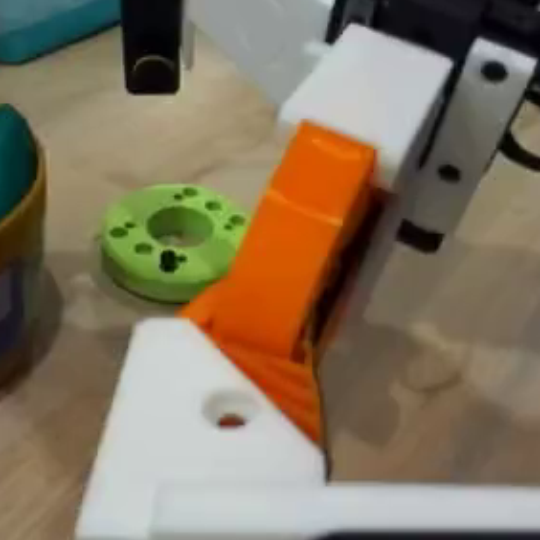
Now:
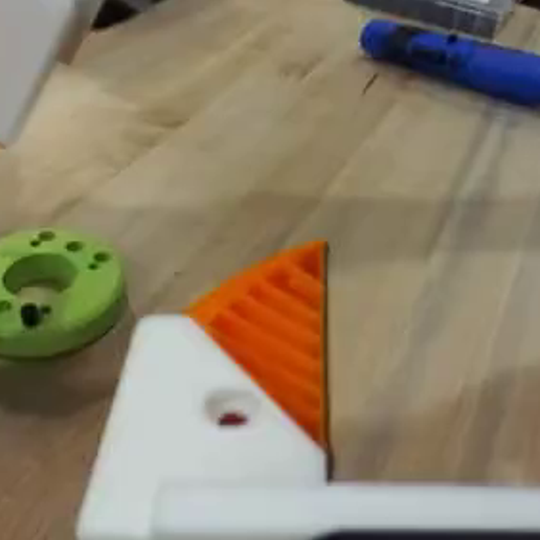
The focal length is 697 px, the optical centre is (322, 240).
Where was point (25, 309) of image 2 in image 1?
[165, 254]
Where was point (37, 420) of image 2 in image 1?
hidden
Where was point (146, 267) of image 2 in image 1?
hidden
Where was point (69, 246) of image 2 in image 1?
[209, 205]
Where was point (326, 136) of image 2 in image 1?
hidden
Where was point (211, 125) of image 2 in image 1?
hidden
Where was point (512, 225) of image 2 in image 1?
out of view
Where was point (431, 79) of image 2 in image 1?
out of view
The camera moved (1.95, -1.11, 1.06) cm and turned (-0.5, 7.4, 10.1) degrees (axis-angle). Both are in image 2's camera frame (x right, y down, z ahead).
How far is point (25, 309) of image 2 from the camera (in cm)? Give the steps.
In image 1: (165, 254)
Lens distortion: small
With the camera's turn undone = (165, 254) rotated by (0.5, -7.4, -10.1) degrees = (72, 285)
Disparity in x = 72 − 25 = 47 px
Pixels from centre = 72 − 322 = -250 px
Depth = (focal length × move right − pixels from centre × move ahead) ÷ disparity = (697 × 1.95 − (-250) × 1.06) ÷ 47 = (1359.15 − (-265)) ÷ 47 = 1624.15 ÷ 47 = 34.6 cm
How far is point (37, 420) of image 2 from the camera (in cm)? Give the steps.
In image 1: hidden, so can't triangulate
Depth ≈ 32.9 cm
